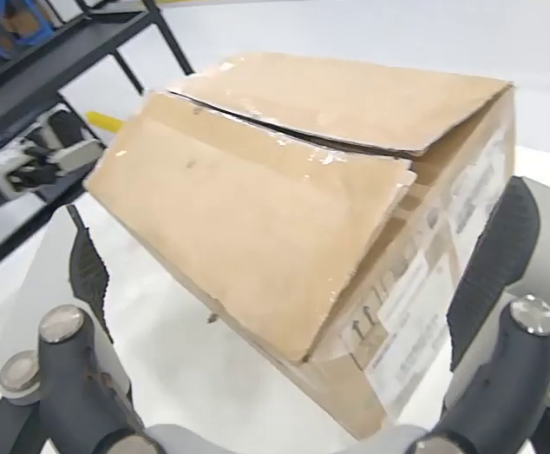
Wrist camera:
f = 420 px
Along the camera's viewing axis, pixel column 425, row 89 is 294 mm out.
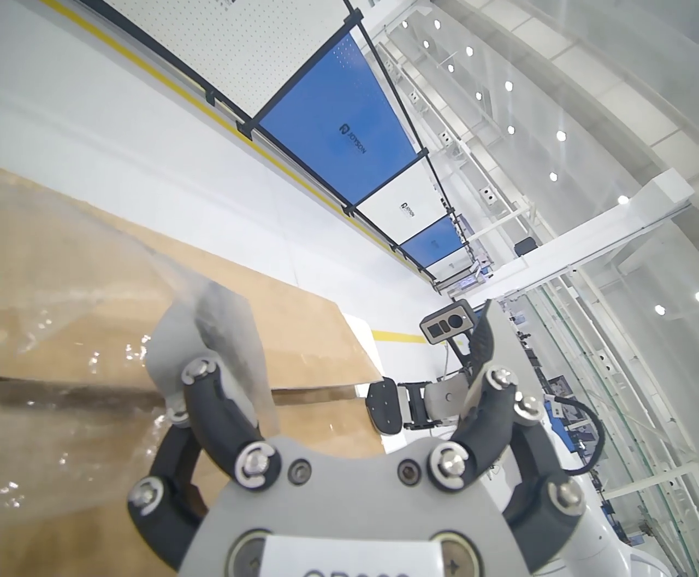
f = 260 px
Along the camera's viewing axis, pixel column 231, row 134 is 1883 mm out.
